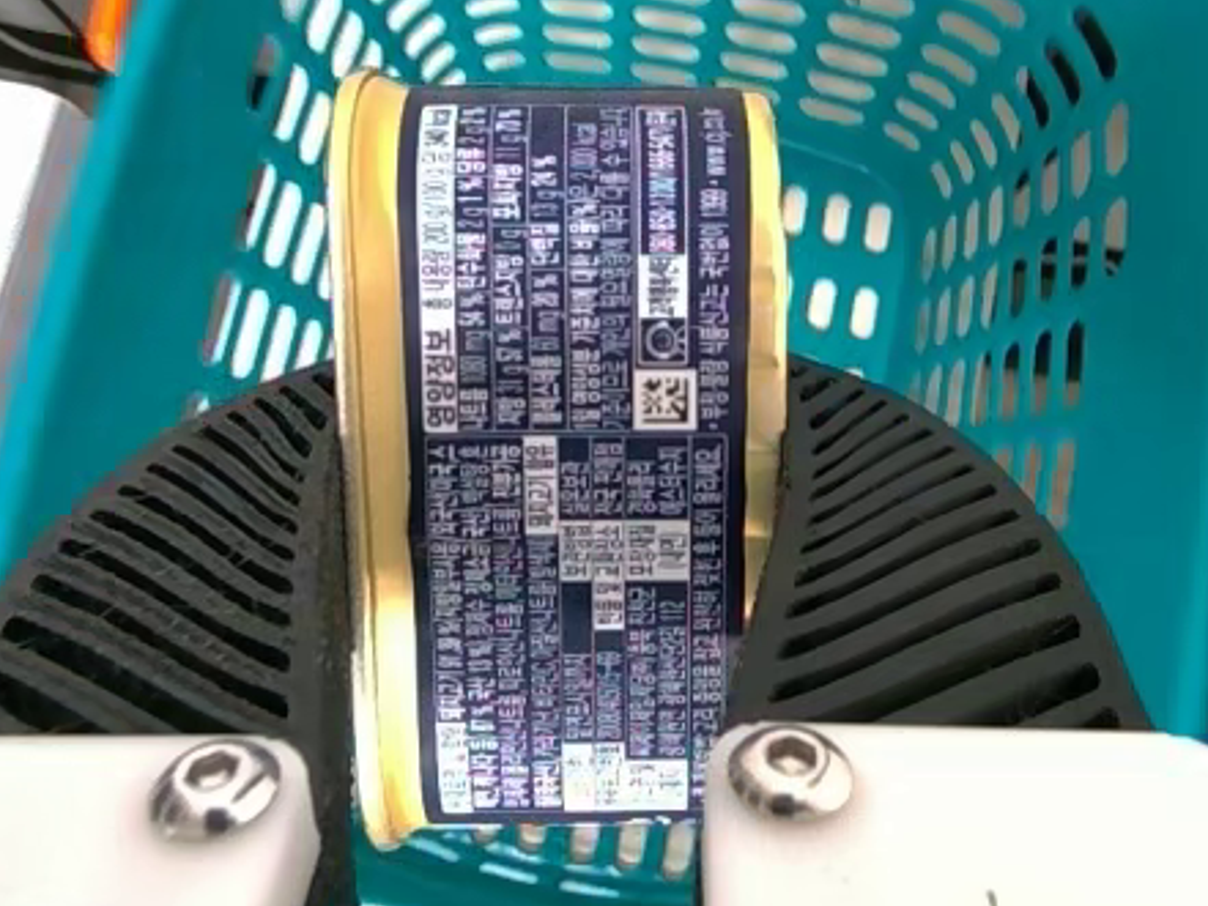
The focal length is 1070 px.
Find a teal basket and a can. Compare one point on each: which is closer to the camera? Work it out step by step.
Teal basket: pixel (998, 28), depth ≈ 34.2 cm
Can: pixel (560, 261), depth ≈ 11.5 cm
Depths: 11.5 < 34.2
Closer: can
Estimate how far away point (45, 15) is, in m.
0.835
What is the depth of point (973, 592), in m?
0.092
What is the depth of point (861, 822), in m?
0.064
